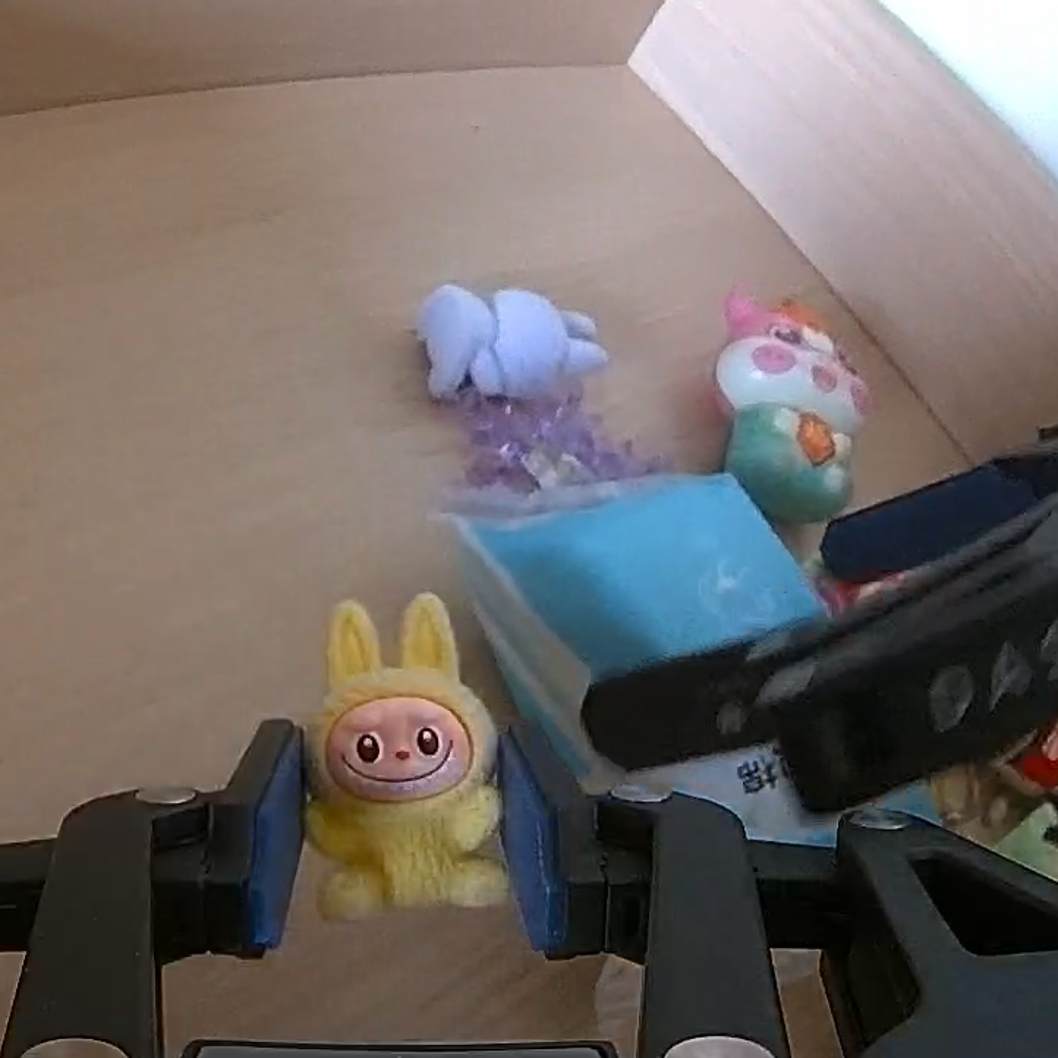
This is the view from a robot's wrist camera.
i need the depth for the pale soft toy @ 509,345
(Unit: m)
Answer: 0.286 meters or so.
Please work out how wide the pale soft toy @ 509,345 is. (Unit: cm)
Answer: That'd be about 2.9 centimeters.
